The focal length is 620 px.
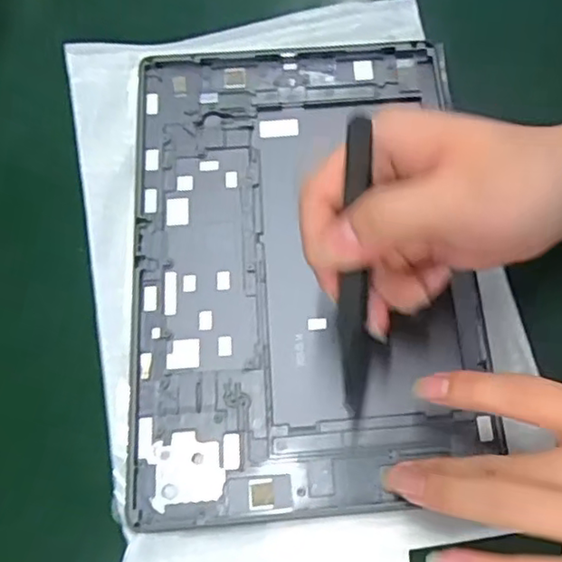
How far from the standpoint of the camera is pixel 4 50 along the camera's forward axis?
0.382m

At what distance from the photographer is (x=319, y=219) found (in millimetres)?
244

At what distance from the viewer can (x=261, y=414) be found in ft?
0.921

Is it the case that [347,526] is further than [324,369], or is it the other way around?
[324,369]

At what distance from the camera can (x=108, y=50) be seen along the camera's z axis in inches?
14.79

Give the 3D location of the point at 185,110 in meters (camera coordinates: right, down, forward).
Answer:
(-0.051, -0.092, 0.358)

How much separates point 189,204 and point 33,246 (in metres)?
0.082

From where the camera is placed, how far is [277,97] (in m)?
0.358

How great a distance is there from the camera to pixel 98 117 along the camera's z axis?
0.353 m

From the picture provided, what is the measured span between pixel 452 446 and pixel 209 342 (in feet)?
0.408

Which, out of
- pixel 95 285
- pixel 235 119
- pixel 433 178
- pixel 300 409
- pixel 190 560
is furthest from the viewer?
pixel 235 119

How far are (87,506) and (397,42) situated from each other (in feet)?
0.975

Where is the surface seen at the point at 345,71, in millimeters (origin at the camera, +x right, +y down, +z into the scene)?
(38, -119, 365)

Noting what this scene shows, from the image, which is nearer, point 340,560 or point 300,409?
point 340,560

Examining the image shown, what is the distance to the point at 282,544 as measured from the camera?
252mm

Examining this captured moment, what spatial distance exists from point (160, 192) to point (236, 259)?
0.057m

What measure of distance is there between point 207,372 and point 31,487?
0.306 feet

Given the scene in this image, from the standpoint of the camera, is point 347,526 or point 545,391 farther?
point 347,526

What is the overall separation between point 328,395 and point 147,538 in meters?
0.099

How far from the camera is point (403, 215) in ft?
0.716

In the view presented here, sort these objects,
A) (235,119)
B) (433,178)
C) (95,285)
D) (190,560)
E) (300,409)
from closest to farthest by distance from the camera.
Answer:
(433,178) < (190,560) < (300,409) < (95,285) < (235,119)

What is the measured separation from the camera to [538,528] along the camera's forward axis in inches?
8.21

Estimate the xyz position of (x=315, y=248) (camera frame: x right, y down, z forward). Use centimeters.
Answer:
(1.4, -1.2, 24.3)
